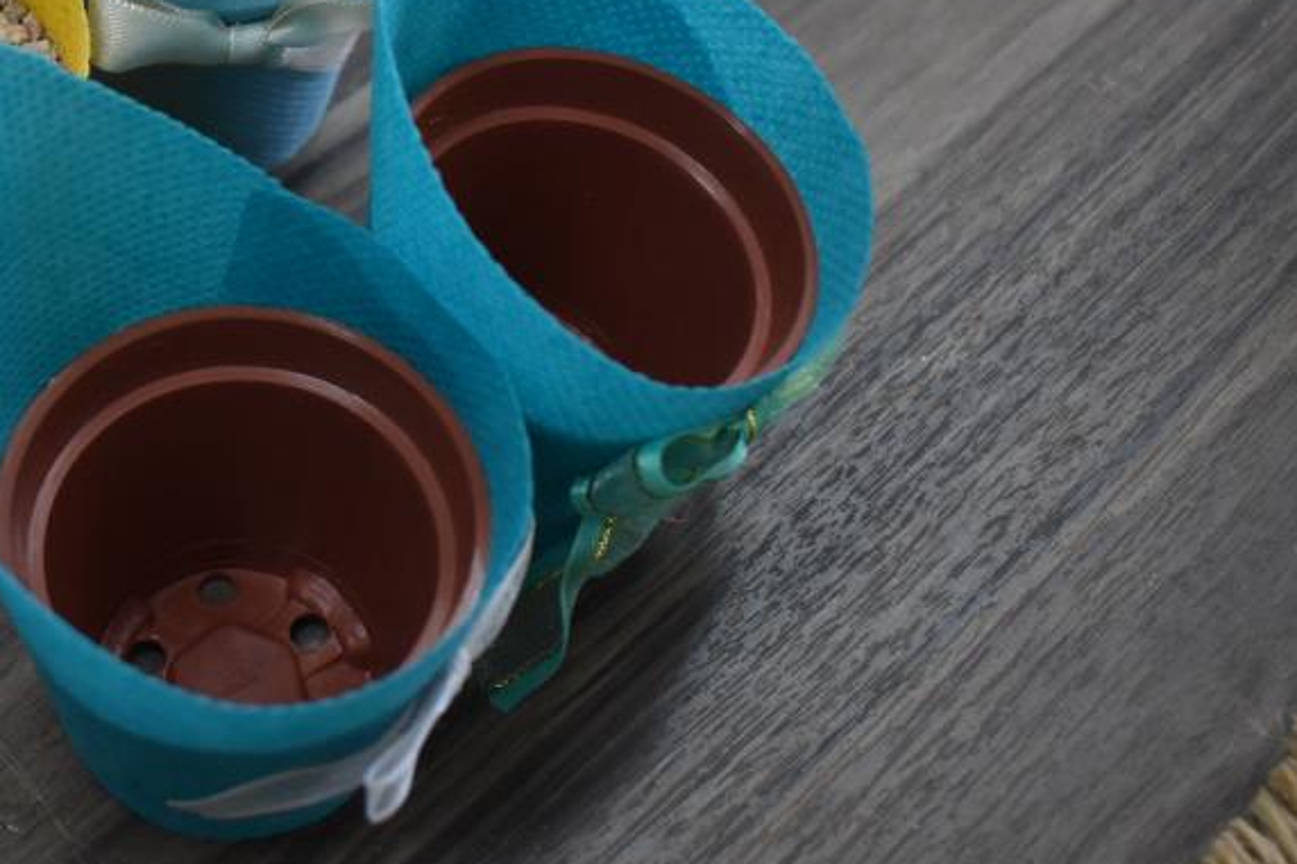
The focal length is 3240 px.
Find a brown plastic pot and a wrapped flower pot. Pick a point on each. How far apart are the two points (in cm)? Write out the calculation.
Brown plastic pot: pixel (243, 502), depth ≈ 47.0 cm
Wrapped flower pot: pixel (599, 175), depth ≈ 47.9 cm
Gap in the image plane ≈ 7.1 cm
Depth gap = 47.9 - 47.0 = 0.9 cm
Total distance = √(gap in the image plane² + depth gap²) = √(7.1² + 0.9²) = 7.2 cm
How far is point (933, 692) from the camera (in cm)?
47.8
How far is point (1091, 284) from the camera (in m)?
0.519
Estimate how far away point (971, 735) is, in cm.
47.4
